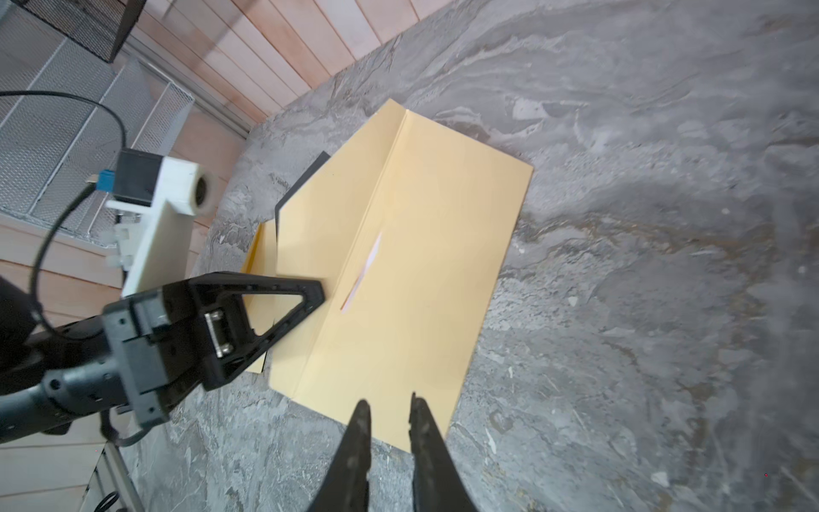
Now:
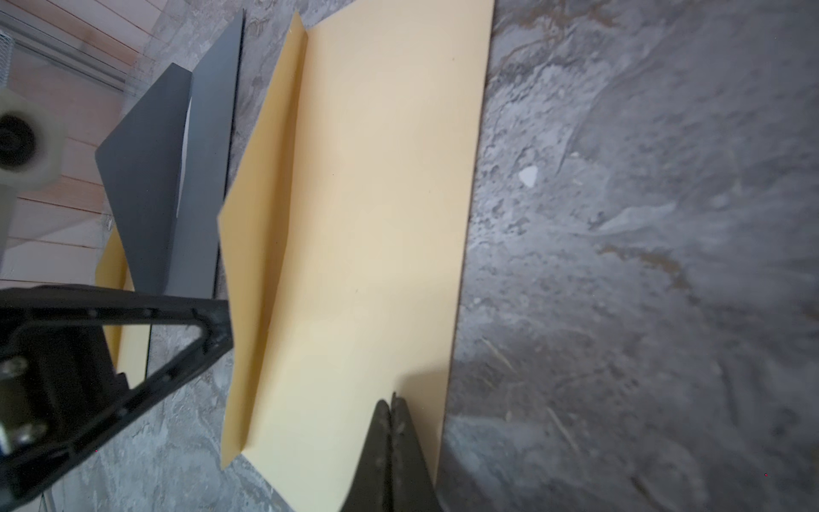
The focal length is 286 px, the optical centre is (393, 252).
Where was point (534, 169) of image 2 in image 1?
[576, 298]
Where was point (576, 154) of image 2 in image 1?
[596, 297]
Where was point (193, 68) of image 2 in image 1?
[331, 153]
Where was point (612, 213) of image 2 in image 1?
[609, 327]
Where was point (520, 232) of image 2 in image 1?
[566, 325]
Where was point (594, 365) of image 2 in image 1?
[596, 392]
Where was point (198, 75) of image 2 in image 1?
hidden
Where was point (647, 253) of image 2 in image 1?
[622, 348]
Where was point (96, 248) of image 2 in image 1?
[199, 253]
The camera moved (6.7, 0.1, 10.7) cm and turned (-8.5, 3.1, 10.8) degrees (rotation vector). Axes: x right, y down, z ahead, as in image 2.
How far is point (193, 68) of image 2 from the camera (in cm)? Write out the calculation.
Match in image 1: (331, 153)
Lens distortion: small, but non-square pixels can throw off triangulation
Depth ≈ 31.2 cm
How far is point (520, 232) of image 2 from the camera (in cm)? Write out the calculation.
Match in image 1: (566, 325)
Lens distortion: small
Corrected for the turn = (566, 325) rotated by (8.5, -3.1, -10.8) degrees = (549, 250)
Parallax in x = 549 - 520 = 29 px
Pixels from centre = 549 - 393 = 156 px
Depth = (focal length × move right - pixels from centre × move ahead) / parallax = (286 × 6.7 - 156 × 10.7) / 29 = (1916.2 - 1669.2) / 29 = 247 / 29 = 8.5 cm
